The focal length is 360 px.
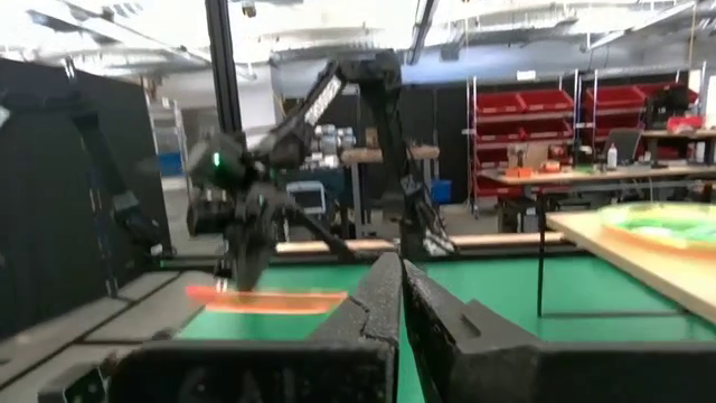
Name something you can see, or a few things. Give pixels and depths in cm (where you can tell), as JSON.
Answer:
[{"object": "plate", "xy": [270, 299]}, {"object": "shelf", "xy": [649, 249], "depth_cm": 31.8}]

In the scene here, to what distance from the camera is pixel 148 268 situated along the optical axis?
2.579 feet

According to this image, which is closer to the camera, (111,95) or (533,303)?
(533,303)

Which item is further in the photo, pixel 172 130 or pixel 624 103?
pixel 172 130

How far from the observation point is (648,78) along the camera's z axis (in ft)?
12.851

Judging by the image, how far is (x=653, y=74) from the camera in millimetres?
3915

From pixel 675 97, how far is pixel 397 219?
4.154 m

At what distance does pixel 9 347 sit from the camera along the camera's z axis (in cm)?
207.5

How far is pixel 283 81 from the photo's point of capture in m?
4.821

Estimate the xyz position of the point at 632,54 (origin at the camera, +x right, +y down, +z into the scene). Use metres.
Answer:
(3.291, -1.784, 4.314)

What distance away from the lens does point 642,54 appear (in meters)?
4.293

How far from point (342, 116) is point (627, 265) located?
405.4 centimetres

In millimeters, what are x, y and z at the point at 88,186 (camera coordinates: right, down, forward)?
(-2016, -120, 2671)

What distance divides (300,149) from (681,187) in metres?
3.313

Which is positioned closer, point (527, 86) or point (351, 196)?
point (351, 196)

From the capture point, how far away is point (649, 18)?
13.634ft

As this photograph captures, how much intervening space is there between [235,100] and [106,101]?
9.305 ft

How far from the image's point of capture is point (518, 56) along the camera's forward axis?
4582 mm
